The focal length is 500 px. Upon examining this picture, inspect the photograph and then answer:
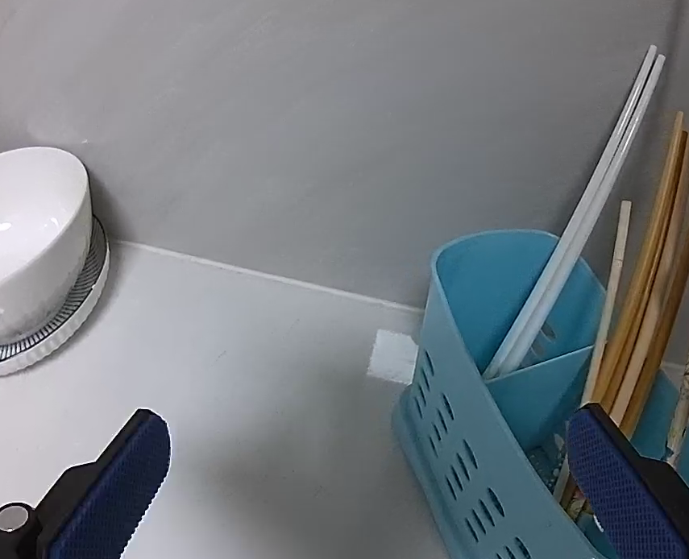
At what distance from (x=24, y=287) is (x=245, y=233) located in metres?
0.163

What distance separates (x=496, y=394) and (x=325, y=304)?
19.6 centimetres

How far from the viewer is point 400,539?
249 mm

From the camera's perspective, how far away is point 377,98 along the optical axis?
10.28 inches

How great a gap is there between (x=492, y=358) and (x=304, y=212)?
160 millimetres

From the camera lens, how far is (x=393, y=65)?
246mm

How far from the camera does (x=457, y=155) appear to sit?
273 mm

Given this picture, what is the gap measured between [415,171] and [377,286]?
0.336ft

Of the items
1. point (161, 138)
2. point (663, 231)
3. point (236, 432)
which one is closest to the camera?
point (663, 231)

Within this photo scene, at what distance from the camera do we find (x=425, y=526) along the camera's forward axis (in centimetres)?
25.4

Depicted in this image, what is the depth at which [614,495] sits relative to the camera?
8.1 centimetres

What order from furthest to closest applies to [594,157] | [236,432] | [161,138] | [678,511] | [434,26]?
[161,138] → [236,432] → [594,157] → [434,26] → [678,511]

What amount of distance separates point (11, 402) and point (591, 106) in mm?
412

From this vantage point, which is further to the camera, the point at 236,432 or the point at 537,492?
the point at 236,432

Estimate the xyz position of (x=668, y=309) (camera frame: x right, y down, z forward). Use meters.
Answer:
(0.136, 0.013, 0.176)

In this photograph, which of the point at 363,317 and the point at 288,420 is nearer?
the point at 288,420

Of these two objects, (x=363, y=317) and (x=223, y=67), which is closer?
(x=223, y=67)

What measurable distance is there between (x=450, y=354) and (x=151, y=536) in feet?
0.641

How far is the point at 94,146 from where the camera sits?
33.5 cm

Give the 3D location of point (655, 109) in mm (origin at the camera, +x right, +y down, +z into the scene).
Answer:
(165, -92, 216)

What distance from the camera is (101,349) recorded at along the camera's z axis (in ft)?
1.067

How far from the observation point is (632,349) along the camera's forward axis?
0.186 m

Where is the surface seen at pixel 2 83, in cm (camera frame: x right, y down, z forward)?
(-28.2, -15.9, 31.1)
